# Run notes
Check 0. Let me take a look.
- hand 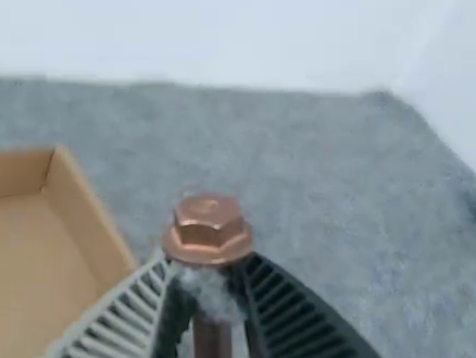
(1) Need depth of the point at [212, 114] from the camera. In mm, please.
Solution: 464 millimeters.
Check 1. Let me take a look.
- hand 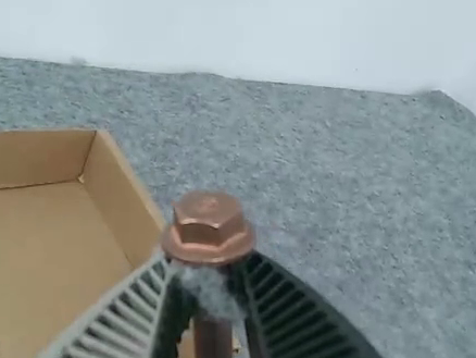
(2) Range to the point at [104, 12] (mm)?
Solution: 388 millimeters.
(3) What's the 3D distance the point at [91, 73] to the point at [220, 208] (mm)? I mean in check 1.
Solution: 308 millimeters.
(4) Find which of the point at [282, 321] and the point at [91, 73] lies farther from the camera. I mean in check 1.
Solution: The point at [91, 73].
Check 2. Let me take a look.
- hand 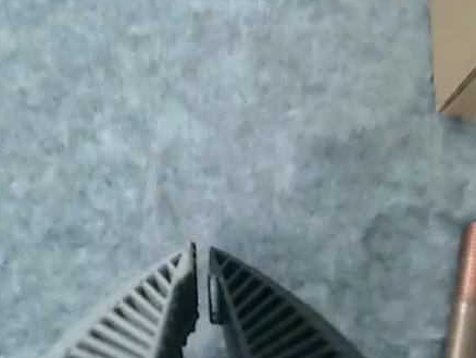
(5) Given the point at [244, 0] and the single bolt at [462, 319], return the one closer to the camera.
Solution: The single bolt at [462, 319].
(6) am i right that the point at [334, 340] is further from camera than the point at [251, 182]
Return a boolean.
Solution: False
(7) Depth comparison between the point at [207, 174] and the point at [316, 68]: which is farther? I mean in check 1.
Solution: The point at [316, 68].
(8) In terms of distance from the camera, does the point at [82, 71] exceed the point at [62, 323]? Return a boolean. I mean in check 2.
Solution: True
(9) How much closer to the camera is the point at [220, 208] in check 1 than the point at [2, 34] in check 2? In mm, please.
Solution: 69 millimeters.
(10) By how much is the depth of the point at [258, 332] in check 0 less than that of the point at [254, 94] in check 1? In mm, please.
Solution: 365 millimeters.
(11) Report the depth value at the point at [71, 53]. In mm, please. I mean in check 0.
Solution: 434 millimeters.
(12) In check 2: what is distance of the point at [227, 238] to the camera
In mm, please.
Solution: 160 millimeters.
